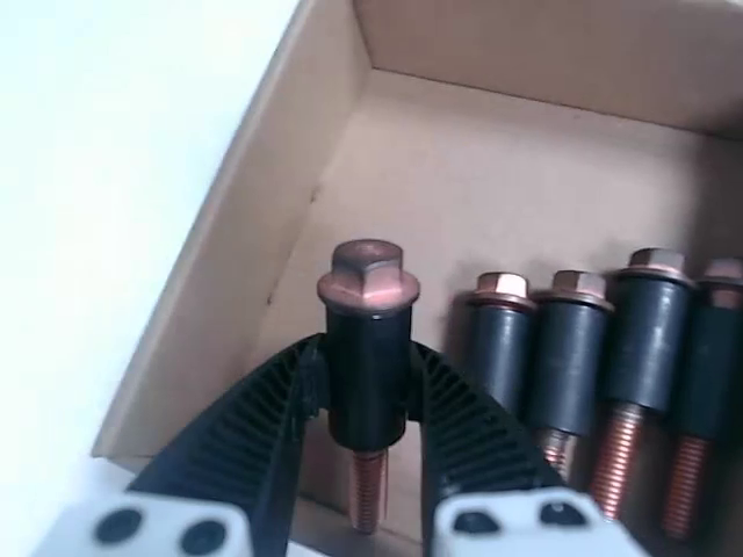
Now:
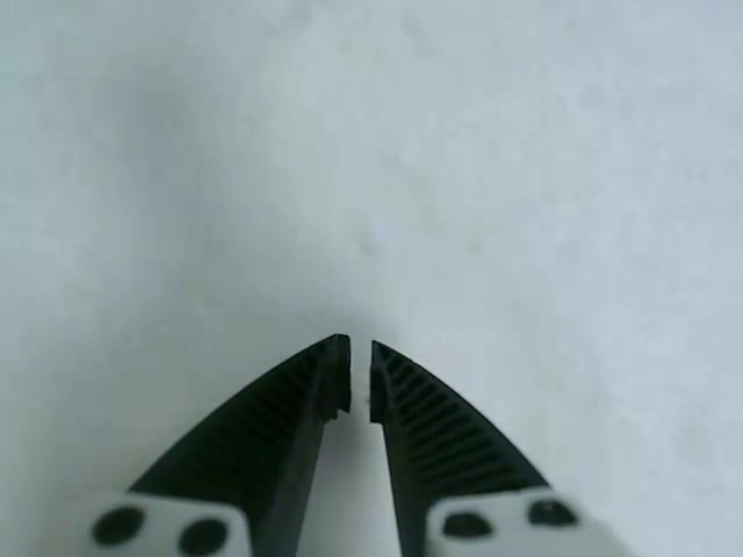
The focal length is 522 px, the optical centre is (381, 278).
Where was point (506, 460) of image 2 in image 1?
on the gripper
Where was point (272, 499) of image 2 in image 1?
on the gripper
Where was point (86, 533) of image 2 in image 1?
on the gripper
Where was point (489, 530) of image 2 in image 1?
on the gripper
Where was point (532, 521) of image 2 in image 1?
on the gripper
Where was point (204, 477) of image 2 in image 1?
on the gripper
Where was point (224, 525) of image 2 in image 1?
on the gripper
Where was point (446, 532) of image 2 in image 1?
on the gripper
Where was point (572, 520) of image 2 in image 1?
on the gripper
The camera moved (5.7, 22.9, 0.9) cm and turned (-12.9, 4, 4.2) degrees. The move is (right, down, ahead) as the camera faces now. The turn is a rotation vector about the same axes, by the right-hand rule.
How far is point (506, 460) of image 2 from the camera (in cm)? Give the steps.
Match in image 1: it moves with the camera, so can't triangulate
Depth: about 9.3 cm
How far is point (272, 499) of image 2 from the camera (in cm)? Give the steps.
Match in image 1: it moves with the camera, so can't triangulate
Depth: about 8.3 cm
